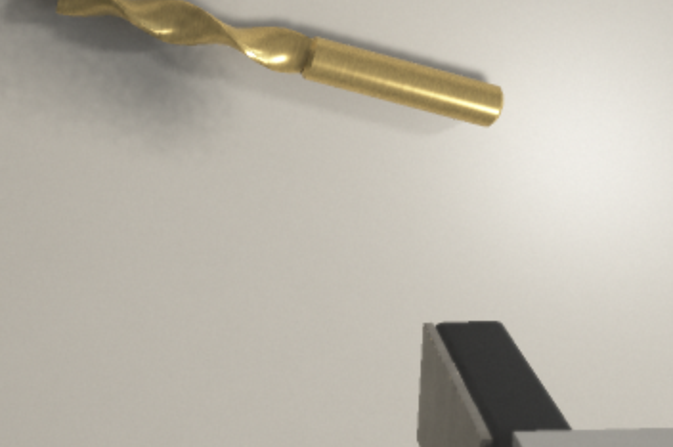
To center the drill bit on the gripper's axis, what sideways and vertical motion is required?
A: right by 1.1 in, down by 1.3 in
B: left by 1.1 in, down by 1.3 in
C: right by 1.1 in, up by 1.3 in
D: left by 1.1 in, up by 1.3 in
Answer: C: right by 1.1 in, up by 1.3 in
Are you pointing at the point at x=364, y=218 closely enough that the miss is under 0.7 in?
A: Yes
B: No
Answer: B: No
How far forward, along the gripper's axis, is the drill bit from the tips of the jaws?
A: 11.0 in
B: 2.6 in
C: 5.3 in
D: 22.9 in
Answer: B: 2.6 in
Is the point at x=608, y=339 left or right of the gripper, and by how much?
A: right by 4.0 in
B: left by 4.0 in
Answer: A: right by 4.0 in
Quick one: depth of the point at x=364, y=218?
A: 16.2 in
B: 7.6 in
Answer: B: 7.6 in
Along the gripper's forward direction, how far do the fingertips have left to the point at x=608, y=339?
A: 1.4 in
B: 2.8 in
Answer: B: 2.8 in
